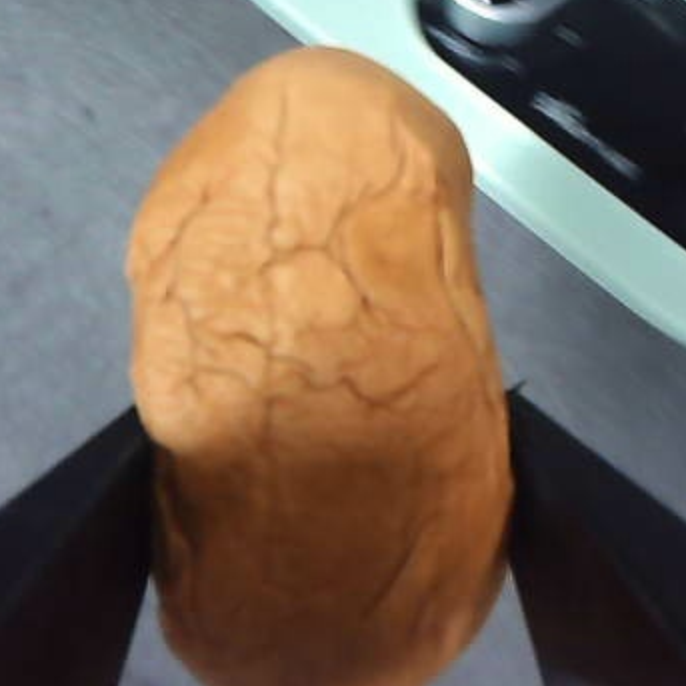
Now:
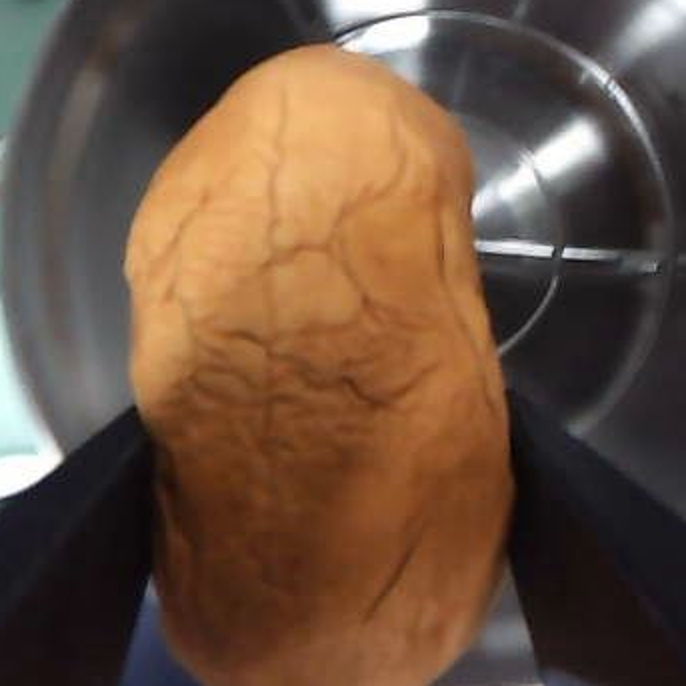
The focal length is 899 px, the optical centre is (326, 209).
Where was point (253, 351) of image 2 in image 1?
moved
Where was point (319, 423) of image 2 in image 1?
moved
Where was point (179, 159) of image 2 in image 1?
moved
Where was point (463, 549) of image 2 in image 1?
moved
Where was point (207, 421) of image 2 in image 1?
moved
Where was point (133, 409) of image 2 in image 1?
on the gripper
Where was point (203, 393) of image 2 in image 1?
moved
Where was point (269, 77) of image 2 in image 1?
moved
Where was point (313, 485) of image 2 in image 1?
moved
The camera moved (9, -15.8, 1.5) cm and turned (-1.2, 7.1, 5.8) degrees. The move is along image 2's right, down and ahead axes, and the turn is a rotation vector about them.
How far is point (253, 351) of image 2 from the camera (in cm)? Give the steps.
Same point in image 1: it moved, so can't triangulate
Depth by eye ~ 10.8 cm
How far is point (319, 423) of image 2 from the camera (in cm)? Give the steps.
Same point in image 1: it moved, so can't triangulate
Depth by eye ~ 10.6 cm
